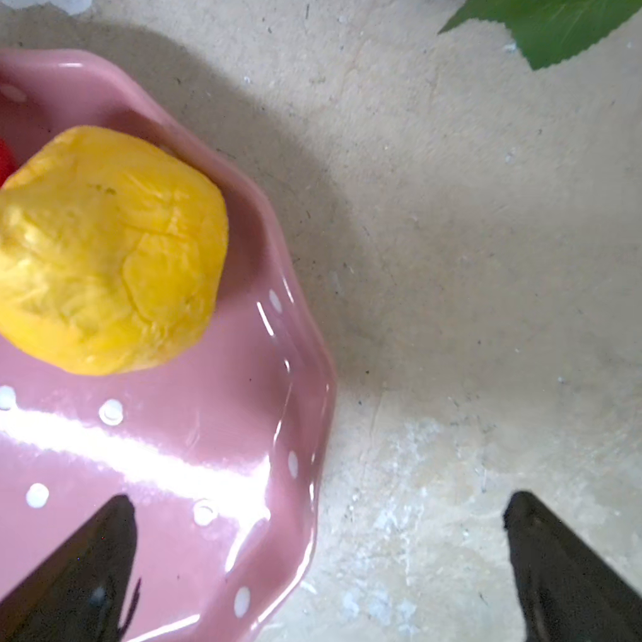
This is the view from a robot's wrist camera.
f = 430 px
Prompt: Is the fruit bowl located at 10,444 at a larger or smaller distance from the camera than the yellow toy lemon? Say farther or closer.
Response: Farther.

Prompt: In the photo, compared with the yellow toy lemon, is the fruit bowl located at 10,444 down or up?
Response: Down.

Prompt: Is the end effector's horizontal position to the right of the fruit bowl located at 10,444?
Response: Yes.

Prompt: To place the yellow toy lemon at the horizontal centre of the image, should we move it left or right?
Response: Right.

